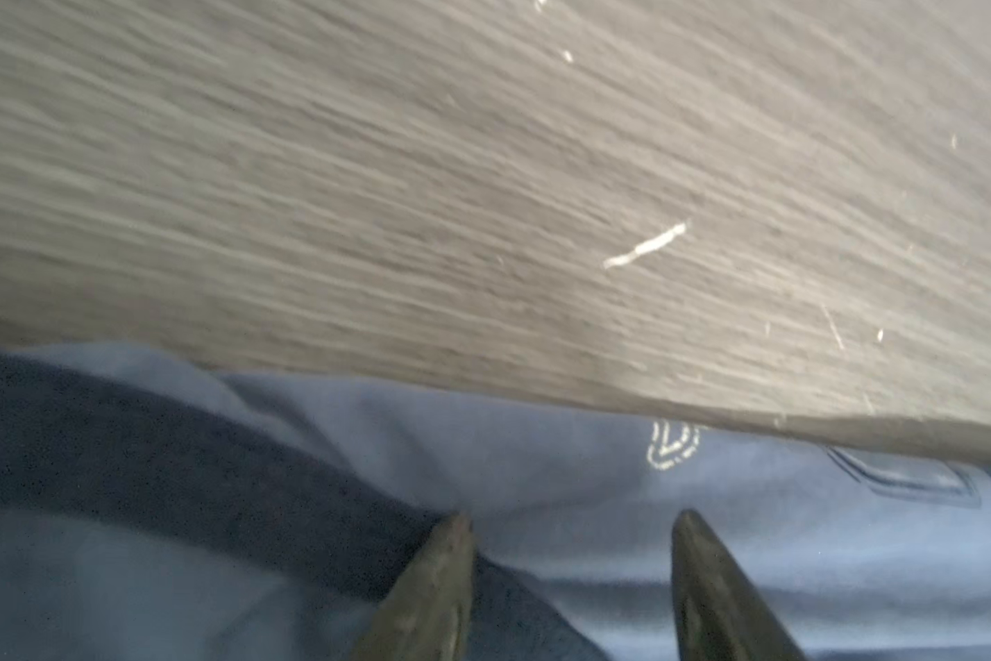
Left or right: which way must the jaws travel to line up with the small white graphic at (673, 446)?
right
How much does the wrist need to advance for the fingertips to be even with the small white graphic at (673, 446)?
approx. 2.1 cm
